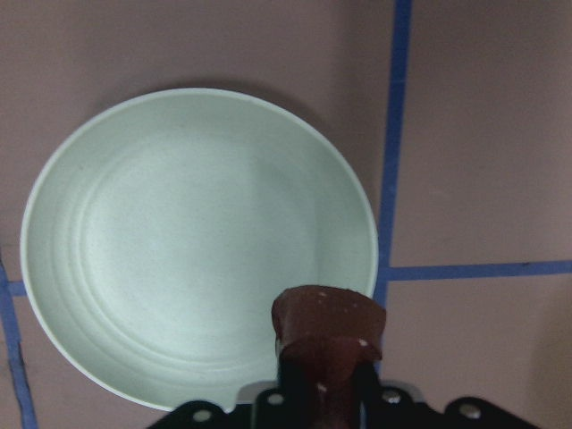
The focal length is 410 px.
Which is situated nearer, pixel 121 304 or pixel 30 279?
pixel 30 279

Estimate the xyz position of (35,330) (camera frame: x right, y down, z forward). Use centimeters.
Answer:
(-16.5, 7.5, 26.7)

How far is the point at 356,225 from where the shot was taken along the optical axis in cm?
24.4

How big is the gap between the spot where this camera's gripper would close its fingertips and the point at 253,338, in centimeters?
12.1

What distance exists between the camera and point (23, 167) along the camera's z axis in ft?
0.778

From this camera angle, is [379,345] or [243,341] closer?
[379,345]

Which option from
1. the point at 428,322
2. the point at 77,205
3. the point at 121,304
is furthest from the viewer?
the point at 428,322

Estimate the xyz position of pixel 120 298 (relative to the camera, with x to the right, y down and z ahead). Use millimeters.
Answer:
(-106, 53, 259)

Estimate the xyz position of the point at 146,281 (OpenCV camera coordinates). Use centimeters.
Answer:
(-9.0, 4.3, 25.8)

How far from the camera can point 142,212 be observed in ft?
0.803

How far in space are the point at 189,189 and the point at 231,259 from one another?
0.051 meters

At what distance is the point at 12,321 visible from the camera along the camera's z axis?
0.264m

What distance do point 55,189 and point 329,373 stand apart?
17.9 cm

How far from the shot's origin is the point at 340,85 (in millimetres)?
237

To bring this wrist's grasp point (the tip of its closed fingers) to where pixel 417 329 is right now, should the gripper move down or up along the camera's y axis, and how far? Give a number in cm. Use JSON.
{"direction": "down", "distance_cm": 2.2}

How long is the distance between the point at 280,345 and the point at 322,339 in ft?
0.061

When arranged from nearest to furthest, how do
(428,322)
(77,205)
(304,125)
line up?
(304,125) → (77,205) → (428,322)

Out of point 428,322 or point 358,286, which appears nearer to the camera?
point 358,286

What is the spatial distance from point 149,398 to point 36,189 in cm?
14.4

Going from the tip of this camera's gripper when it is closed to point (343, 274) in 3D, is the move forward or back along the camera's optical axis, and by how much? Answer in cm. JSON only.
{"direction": "forward", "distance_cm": 9.7}

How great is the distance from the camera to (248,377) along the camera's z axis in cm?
27.5

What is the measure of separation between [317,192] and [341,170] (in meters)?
0.025

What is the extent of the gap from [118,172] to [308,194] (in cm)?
11.0

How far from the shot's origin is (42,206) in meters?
0.223

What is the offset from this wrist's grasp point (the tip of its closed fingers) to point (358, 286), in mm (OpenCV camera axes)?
(30, -14, 91)

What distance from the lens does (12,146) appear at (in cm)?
23.3

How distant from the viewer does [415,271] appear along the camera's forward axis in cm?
27.4
